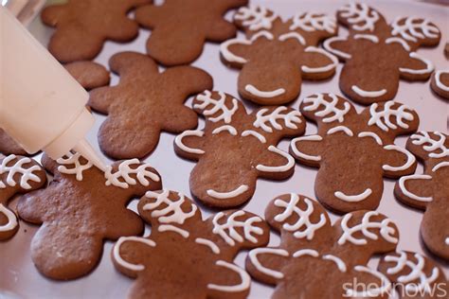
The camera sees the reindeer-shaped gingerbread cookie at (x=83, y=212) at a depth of 0.580 meters.
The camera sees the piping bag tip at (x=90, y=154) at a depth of 0.594 meters.
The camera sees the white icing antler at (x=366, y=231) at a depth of 0.565 meters.
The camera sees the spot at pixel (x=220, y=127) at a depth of 0.625 meters.
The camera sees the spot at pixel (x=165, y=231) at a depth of 0.568 meters.
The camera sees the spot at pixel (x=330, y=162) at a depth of 0.605 meters.
